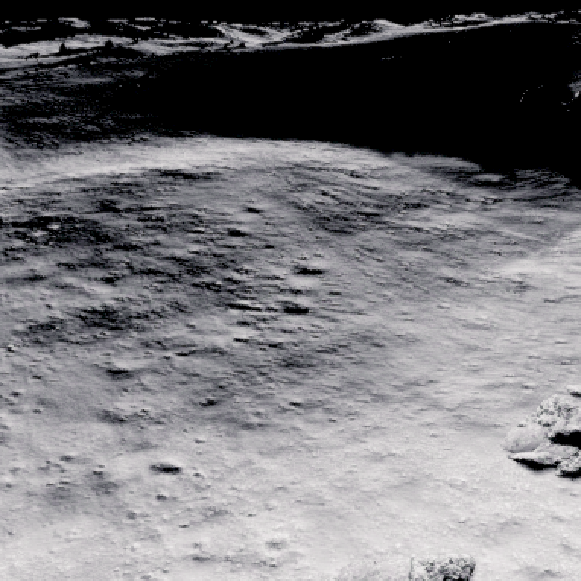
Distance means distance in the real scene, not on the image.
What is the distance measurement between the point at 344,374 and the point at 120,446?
619cm

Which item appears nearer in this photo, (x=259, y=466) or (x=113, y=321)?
(x=259, y=466)

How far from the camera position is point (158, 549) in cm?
1027

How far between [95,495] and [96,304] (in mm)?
9901

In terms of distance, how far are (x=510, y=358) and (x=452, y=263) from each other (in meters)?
7.52

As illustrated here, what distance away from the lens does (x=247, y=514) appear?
1069 cm

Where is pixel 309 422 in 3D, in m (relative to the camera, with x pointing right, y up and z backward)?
(0.62, -3.43, -13.43)

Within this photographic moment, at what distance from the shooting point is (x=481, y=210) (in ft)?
86.2

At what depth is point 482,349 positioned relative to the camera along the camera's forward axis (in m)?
15.3

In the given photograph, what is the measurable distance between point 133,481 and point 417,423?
6.79 metres

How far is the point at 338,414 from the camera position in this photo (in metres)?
13.5

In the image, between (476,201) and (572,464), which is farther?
(476,201)

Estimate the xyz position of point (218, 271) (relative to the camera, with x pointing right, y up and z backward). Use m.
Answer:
(-2.98, 0.94, -22.12)

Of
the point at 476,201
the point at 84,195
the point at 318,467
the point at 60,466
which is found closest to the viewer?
the point at 318,467

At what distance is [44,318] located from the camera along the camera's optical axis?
19.9 m

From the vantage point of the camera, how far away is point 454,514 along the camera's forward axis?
9.40m

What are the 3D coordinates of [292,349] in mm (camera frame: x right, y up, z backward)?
(207, -1880, -16685)

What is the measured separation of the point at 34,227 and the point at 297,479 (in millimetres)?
22733

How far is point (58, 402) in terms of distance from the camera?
15.5 metres

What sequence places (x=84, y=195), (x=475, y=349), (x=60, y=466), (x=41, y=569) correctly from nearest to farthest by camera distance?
(x=41, y=569) → (x=60, y=466) → (x=475, y=349) → (x=84, y=195)

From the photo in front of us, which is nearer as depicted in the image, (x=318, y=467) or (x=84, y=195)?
(x=318, y=467)

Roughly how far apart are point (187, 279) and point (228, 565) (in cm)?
1373

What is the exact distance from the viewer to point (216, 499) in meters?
11.4
